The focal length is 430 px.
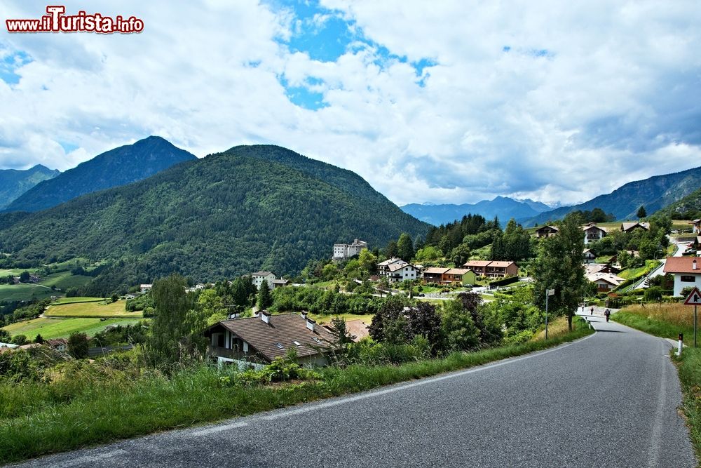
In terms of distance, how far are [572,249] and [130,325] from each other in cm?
6276

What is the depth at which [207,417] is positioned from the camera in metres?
4.36

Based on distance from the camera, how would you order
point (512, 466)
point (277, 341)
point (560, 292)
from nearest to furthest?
point (512, 466) → point (560, 292) → point (277, 341)

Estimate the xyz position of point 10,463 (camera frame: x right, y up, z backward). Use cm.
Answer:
(-260, -176, -326)

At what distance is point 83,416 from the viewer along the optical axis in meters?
4.03

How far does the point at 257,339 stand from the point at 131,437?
72.9 ft

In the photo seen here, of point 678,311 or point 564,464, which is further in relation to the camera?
point 678,311

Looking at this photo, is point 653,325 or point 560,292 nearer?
point 560,292

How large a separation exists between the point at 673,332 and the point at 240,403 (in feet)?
86.3

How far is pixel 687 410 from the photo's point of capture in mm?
6098

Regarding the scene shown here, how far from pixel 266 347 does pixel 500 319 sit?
17609 millimetres

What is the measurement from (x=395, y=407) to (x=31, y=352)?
710 cm

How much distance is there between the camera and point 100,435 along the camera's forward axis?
3.75 meters

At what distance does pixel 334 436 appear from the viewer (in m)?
4.07

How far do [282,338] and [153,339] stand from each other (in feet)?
25.4

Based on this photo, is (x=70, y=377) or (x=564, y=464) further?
(x=70, y=377)

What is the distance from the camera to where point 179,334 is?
28.3m

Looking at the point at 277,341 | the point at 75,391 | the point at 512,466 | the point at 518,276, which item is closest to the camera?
the point at 512,466

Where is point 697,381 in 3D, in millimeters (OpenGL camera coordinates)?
(6806, -2890, -8352)

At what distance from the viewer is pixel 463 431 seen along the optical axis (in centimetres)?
448

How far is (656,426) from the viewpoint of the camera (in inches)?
209

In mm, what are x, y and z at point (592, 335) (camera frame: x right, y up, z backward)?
(12100, -5043, -21250)

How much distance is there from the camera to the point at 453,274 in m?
79.2
